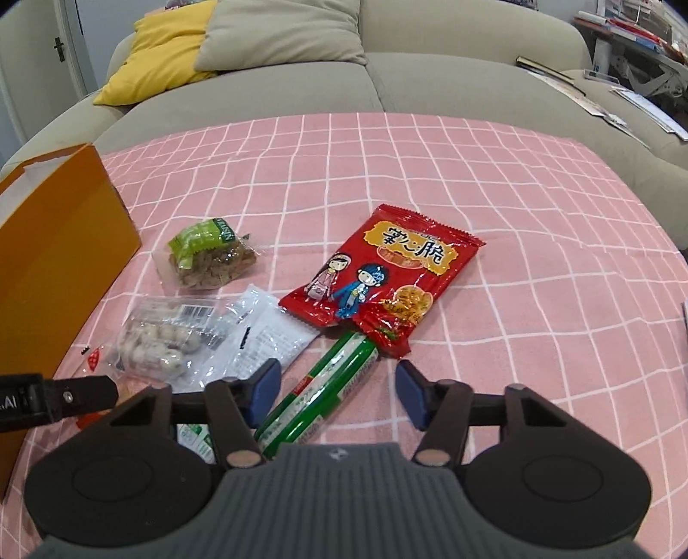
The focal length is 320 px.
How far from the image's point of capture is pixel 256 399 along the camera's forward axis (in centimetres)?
9.6

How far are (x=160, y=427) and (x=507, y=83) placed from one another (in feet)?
2.723

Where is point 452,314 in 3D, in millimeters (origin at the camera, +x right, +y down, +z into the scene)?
(71, 16, 195)

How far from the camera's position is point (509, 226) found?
9.57 inches

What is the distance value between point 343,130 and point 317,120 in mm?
57

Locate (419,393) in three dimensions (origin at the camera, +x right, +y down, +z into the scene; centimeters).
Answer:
(2.5, 3.3, 9.7)

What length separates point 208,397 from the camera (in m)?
0.082

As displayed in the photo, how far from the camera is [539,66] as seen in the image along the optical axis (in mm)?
686

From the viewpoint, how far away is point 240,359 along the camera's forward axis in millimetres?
163

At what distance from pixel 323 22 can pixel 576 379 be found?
91.6 cm

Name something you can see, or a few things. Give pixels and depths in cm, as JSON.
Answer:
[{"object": "pink checked cloth", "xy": [516, 215], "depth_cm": 25.4}, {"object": "green stick packet", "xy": [327, 387], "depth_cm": 15.2}, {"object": "beige sofa", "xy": [430, 77], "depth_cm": 55.8}, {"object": "white sachet", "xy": [262, 339], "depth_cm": 17.5}, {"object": "yellow cushion", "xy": [159, 56], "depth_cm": 62.4}]

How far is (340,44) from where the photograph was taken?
640mm

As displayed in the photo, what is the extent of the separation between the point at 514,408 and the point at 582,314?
0.172 m

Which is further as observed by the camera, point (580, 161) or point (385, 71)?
point (385, 71)

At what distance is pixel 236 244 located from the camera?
210 millimetres

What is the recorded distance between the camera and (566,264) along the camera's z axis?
212 mm

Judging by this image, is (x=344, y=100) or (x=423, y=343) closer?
(x=423, y=343)

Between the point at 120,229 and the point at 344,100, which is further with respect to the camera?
the point at 344,100
